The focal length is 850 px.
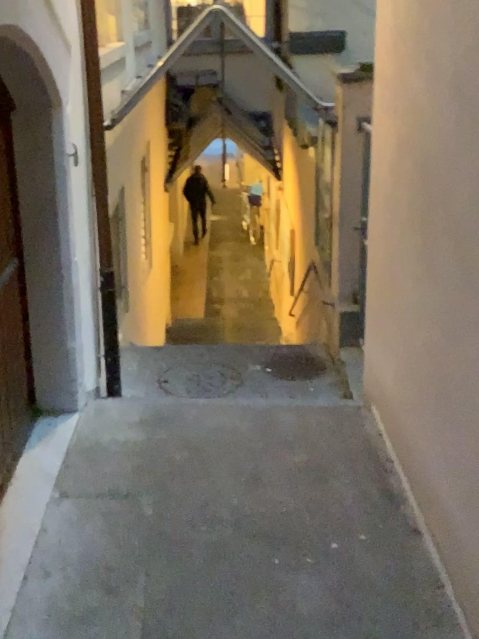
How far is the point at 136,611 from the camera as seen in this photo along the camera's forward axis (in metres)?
3.33

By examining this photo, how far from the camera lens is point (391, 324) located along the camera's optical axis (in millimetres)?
4487

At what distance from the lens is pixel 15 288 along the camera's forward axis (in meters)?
4.61

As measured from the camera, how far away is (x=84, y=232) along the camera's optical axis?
4.90 meters

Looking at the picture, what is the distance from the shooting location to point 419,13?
3.56 metres

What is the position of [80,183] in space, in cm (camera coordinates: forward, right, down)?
(482, -92, -78)

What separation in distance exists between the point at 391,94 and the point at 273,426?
75.6 inches

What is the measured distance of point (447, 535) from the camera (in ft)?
11.3

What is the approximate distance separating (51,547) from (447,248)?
2.07 metres

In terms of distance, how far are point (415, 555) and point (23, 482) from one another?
6.16ft

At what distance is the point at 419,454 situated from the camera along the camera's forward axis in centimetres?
389

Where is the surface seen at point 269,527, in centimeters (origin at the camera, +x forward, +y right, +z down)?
(387, 13, 91)

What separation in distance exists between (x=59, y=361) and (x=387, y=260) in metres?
1.95

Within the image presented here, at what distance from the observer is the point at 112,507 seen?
4.03m

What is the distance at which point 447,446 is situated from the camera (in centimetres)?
337

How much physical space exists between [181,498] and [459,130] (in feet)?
7.01

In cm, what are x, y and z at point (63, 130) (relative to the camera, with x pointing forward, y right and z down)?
(453, -96, -103)
